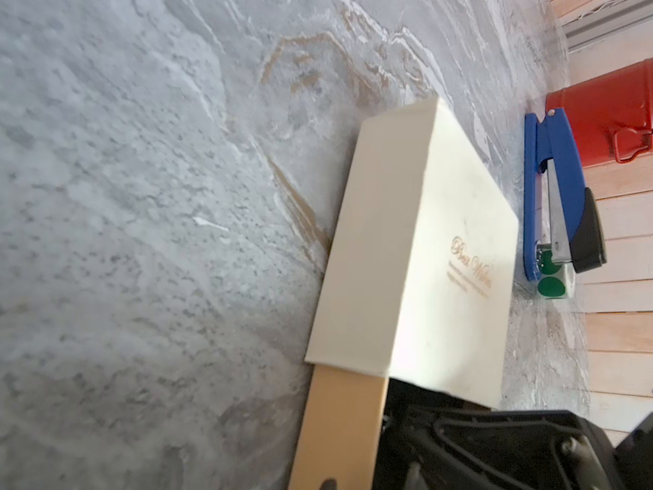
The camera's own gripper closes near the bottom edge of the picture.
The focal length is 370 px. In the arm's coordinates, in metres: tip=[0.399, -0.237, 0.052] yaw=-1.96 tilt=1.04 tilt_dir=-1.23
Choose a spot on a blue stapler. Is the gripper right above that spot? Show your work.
Blue stapler: pixel (565, 252)
Where the gripper would land: (359, 485)
Gap right in the image ≈ 0.273 m
Gap up in the image ≈ 0.107 m
Image right, in the arm's axes = (cos(yaw), sin(yaw)) = (cos(-1.96), sin(-1.96)) = (-0.379, -0.925)
Image up, in the arm's axes = (-sin(yaw), cos(yaw)) = (0.925, -0.379)
Move = gap right × image right + gap up × image up = 0.273 × (-0.379, -0.925) + 0.107 × (0.925, -0.379) = (-0.004, -0.293) m
New position = tip + move = (0.399, -0.237) + (-0.004, -0.293) = (0.395, -0.530) m
Length of the move = √((-0.004)² + (-0.293)²) = 0.293 m
Lined up (within 0.02 m)? 0.293 ≥ 0.02, so no
